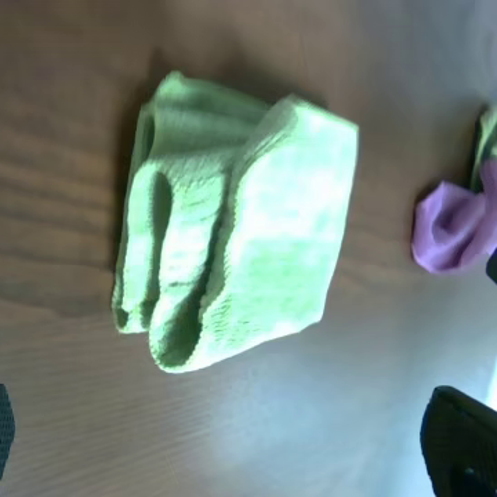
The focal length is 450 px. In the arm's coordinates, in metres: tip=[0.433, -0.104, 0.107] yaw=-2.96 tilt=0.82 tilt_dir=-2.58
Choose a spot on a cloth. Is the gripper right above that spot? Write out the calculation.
Cloth: pixel (239, 192)
Where the gripper would land: (5, 296)
Error right in the picture ≈ 0.082 m
Error up in the picture ≈ 0.040 m
Picture right, in the arm's axes = (cos(yaw), sin(yaw)) = (cos(-2.96), sin(-2.96)) = (-0.984, -0.181)
Picture up, in the arm's axes = (-sin(yaw), cos(yaw)) = (0.181, -0.984)
Move = error right · picture right + error up · picture up = 0.082 · (-0.984, -0.181) + 0.040 · (0.181, -0.984) = (-0.073, -0.054) m
Goal = tip + move = (0.433, -0.104) + (-0.073, -0.054) = (0.360, -0.158) m
Distance to move = √((-0.073)² + (-0.054)²) = 0.091 m
Lined up (within 0.02 m)? 0.091 ≥ 0.02, so no
